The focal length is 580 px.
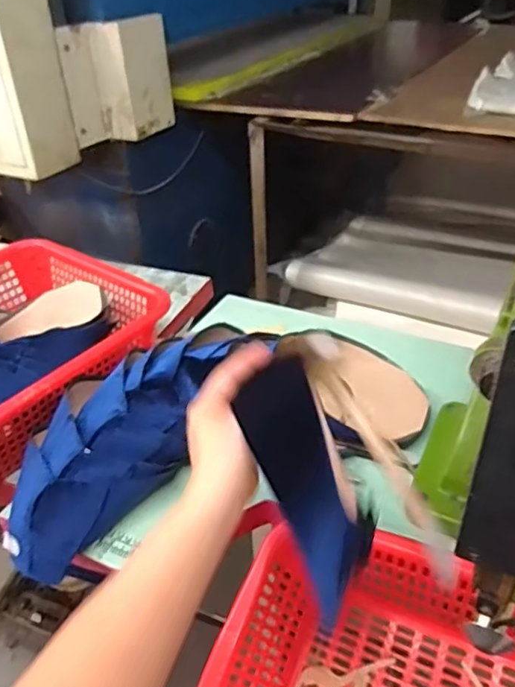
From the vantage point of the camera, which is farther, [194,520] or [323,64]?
[323,64]

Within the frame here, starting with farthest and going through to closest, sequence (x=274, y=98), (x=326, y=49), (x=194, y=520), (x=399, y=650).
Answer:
(x=326, y=49), (x=274, y=98), (x=399, y=650), (x=194, y=520)

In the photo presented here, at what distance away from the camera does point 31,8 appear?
111.8 centimetres

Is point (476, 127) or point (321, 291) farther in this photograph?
point (321, 291)

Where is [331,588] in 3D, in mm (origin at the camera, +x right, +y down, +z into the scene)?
(52, 171, 405)

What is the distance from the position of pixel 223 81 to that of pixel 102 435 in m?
1.262

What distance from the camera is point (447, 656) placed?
0.602m

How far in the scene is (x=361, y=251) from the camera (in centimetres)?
195.0

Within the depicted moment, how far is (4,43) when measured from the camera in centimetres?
110.6

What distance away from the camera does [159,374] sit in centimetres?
63.4

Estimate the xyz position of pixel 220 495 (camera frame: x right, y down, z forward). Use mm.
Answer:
(-28, 112, 430)

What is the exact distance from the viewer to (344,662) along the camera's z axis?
0.620 meters

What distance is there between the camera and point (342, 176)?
2.054 metres

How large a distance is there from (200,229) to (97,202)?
1.018ft

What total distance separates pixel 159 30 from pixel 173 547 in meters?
1.239

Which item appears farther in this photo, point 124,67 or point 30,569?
point 124,67

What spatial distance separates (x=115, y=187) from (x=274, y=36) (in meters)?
1.341

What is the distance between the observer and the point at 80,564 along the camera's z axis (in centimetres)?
54.9

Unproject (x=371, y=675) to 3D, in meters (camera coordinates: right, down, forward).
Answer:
(0.119, 0.347, 0.606)

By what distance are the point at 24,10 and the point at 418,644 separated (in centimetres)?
123.0

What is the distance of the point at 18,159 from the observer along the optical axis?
1.260 meters

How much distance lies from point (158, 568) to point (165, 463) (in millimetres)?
195

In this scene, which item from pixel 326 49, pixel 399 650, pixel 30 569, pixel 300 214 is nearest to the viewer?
pixel 30 569
